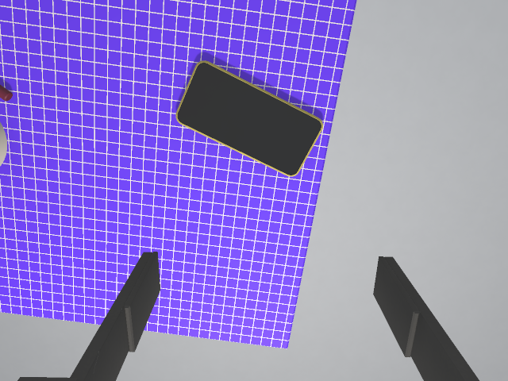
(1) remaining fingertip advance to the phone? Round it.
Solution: ~0.24 m
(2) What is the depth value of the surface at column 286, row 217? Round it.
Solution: ~0.42 m
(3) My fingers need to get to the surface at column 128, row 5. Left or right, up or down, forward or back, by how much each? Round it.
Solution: Left 0.13 m, up 0.14 m, forward 0.26 m
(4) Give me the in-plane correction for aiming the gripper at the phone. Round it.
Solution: Left 0.01 m, up 0.03 m
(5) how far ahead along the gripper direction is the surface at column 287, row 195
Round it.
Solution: ~0.25 m
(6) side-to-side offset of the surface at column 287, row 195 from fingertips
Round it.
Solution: Right 0.03 m
